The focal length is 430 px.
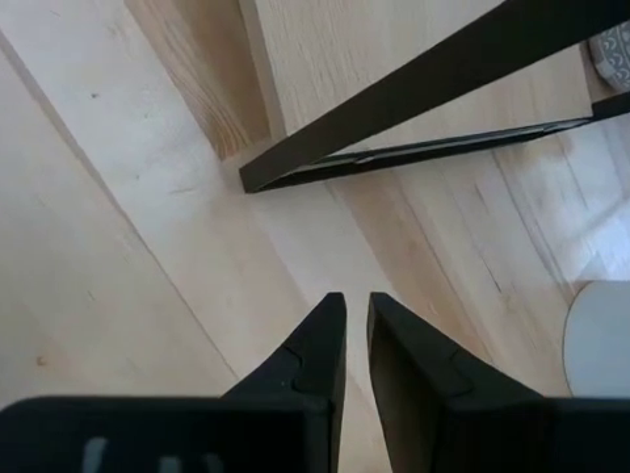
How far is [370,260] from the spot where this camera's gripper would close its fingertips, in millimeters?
106

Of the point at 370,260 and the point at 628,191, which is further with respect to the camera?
the point at 628,191

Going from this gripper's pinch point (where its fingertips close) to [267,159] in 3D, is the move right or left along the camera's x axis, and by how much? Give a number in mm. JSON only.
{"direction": "left", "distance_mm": 29}

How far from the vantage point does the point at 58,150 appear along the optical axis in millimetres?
151

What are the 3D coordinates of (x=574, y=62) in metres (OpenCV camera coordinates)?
(0.142, -0.095, 0.231)

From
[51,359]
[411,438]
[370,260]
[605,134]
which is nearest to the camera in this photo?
[411,438]

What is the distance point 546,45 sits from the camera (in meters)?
0.06

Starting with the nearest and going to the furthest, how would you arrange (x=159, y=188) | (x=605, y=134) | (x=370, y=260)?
1. (x=159, y=188)
2. (x=370, y=260)
3. (x=605, y=134)

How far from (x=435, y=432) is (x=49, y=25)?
0.589 feet

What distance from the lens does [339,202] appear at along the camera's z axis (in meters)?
0.21

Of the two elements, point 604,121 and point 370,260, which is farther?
point 604,121

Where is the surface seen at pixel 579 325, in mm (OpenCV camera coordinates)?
(174, 58, 277)

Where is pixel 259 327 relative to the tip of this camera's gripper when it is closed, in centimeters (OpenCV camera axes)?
(-3.5, 2.0, 7.3)

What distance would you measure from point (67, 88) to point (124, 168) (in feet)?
0.11

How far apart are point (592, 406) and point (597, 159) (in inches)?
14.32

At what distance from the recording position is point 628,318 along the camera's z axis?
25.7cm

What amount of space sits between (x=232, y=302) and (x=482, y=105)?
14.5 centimetres

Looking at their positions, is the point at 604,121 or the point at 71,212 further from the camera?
the point at 604,121

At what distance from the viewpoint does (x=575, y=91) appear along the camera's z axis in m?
0.23

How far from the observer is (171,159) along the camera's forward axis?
170 millimetres

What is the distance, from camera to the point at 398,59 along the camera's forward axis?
0.17m

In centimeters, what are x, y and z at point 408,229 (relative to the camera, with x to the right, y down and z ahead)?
(5.0, -0.4, 22.7)

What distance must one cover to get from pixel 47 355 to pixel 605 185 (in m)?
0.38

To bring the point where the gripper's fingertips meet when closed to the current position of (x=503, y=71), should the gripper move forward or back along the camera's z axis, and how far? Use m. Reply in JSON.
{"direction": "back", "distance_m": 0.038}

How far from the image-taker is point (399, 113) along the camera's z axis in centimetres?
9.4

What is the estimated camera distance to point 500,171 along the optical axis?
0.27 metres

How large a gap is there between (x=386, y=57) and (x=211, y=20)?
78 millimetres
